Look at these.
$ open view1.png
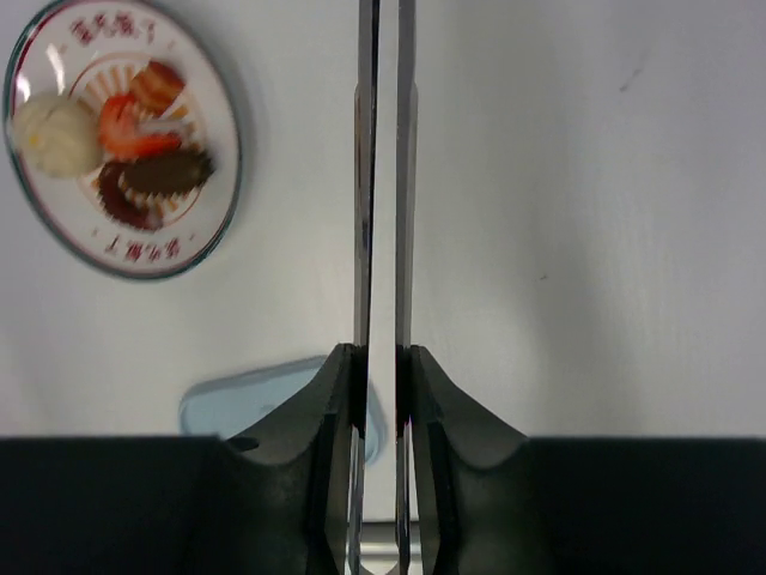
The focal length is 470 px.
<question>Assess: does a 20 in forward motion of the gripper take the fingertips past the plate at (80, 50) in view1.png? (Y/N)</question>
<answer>Y</answer>
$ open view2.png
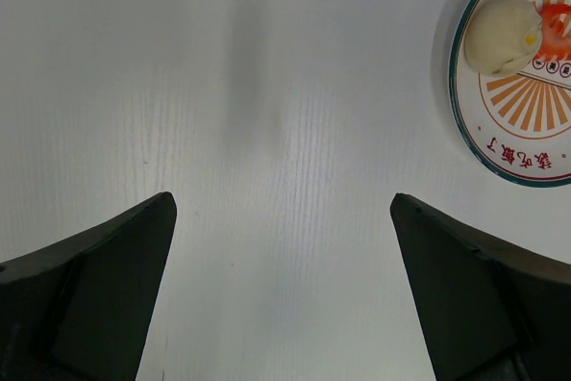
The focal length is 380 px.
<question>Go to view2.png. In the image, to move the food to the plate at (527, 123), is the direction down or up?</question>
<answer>down</answer>
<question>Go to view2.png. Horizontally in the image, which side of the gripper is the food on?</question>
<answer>right</answer>
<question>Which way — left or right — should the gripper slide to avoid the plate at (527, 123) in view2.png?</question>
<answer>left</answer>
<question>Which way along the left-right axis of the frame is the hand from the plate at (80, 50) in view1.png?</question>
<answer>right</answer>
